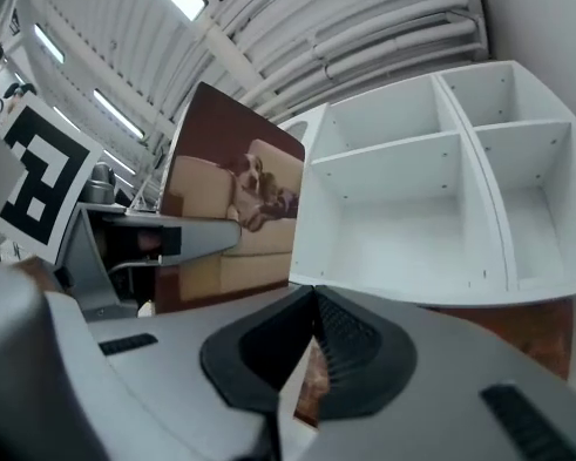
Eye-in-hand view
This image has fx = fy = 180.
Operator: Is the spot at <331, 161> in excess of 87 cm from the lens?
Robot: No.
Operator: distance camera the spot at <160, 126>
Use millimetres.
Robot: 2266 mm.
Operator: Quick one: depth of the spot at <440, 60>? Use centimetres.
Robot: 53.9 cm.
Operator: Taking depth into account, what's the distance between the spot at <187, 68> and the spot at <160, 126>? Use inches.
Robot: 47.4 in.
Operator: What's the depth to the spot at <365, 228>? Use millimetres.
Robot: 558 mm.
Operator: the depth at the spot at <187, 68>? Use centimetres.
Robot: 144.7 cm.
